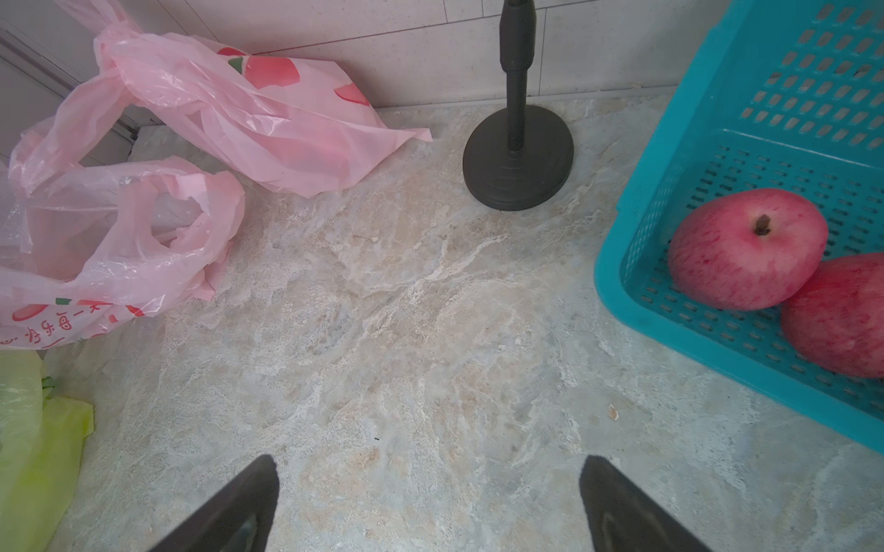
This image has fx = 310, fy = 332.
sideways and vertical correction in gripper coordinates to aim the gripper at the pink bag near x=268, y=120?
left 15.9 cm, then up 8.9 cm
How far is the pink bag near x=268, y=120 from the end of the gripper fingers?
32.5 cm
